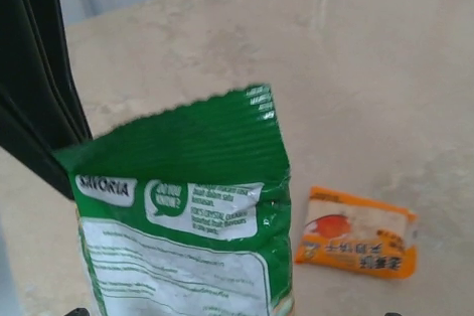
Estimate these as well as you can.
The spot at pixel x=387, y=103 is 0mm above the table.
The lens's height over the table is 310mm.
